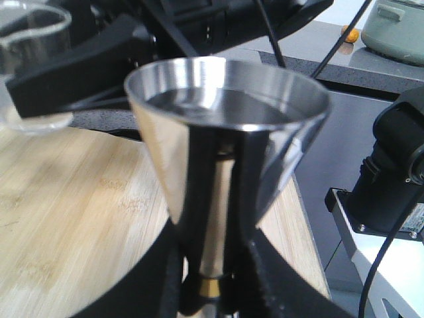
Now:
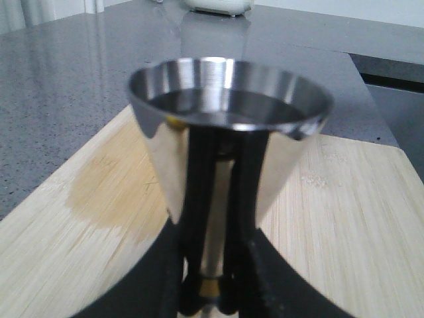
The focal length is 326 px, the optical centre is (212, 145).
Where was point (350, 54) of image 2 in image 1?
[259, 52]
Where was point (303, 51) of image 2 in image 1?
hidden
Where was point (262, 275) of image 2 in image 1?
on the gripper
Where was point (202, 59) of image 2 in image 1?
moved
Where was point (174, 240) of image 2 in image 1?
on the gripper
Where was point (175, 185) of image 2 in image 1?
moved
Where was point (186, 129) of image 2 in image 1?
moved
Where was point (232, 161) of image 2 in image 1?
moved
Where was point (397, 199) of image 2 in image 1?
[270, 221]
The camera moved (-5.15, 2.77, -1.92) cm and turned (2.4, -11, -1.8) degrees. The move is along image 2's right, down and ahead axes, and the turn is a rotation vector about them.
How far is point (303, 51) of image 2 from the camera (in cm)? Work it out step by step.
Match in image 1: hidden, so can't triangulate
Depth by eye ≈ 69.1 cm
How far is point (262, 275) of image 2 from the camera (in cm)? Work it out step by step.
Match in image 1: it moves with the camera, so can't triangulate
Depth by eye ≈ 7.2 cm
